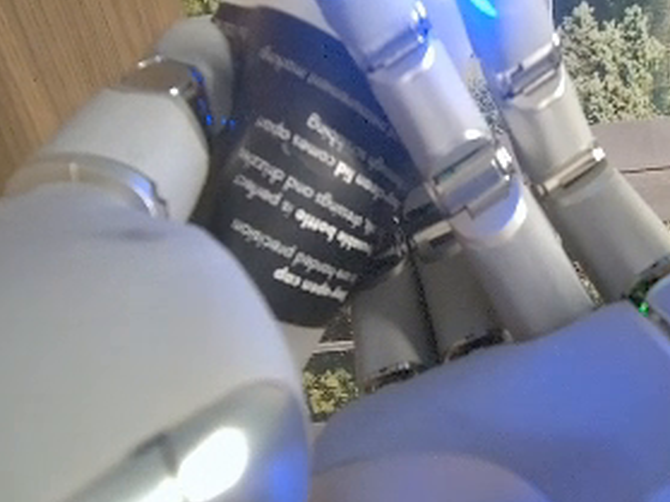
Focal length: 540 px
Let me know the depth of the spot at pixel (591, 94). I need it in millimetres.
around 405 mm
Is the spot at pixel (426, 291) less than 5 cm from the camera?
no
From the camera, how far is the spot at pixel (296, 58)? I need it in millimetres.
around 108 mm
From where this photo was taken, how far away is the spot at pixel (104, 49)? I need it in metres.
around 0.385 m
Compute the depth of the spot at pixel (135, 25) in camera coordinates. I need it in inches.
around 16.2 in
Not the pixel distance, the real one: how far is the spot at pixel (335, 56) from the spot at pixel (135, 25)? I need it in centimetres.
around 35.0 cm
